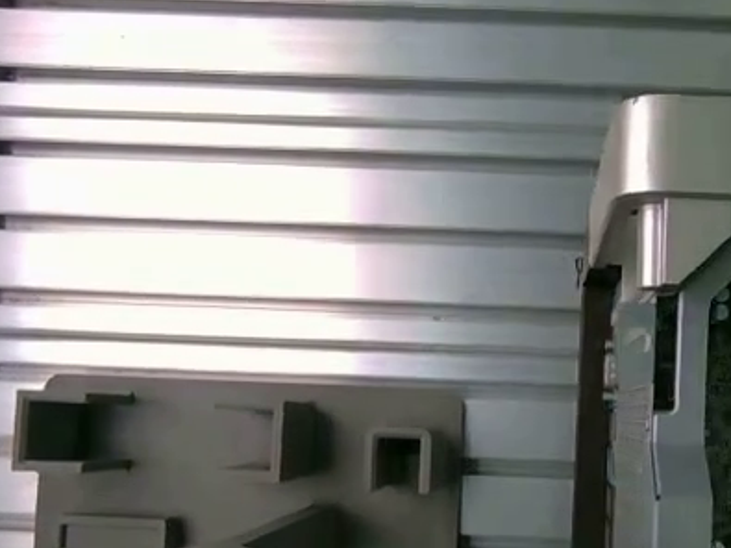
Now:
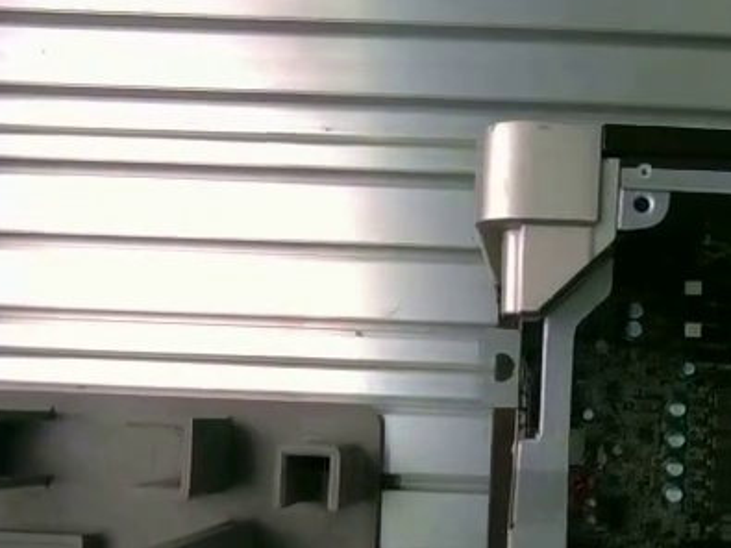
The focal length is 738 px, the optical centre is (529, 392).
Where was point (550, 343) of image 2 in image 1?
[685, 318]
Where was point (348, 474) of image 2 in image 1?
[436, 458]
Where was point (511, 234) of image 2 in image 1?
[650, 208]
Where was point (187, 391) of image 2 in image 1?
[266, 376]
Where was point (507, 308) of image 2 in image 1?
[645, 282]
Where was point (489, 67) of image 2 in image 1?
[568, 53]
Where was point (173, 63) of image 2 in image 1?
[251, 48]
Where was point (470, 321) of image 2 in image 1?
[545, 305]
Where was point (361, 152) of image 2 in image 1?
[441, 137]
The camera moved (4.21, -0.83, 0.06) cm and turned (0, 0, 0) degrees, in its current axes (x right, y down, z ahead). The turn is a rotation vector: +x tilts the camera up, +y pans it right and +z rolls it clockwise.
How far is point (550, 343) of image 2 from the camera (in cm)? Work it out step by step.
Same point in image 1: (685, 318)
Lens distortion: small
Corrected for the turn = (685, 318) rotated by (0, 0, 0) degrees = (685, 318)
Parallax in x = 685 − 550 = 135 px
Pixels from centre = 685 − 529 = 156 px
Depth = (focal length × move right − pixels from centre × move ahead) ÷ parallax = (738 × 4.21 − 156 × 0.06) ÷ 135 = (3106.98 − 9.36) ÷ 135 = 3097.62 ÷ 135 = 22.9 cm
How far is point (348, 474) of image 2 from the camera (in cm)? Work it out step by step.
Same point in image 1: (436, 458)
Lens distortion: small
Corrected for the turn = (436, 458) rotated by (0, 0, 0) degrees = (436, 458)
Parallax in x = 436 − 348 = 88 px
Pixels from centre = 436 − 529 = -93 px
Depth = (focal length × move right − pixels from centre × move ahead) ÷ parallax = (738 × 4.21 − (-93) × 0.06) ÷ 88 = (3106.98 − (-5.58)) ÷ 88 = 3112.56 ÷ 88 = 35.4 cm
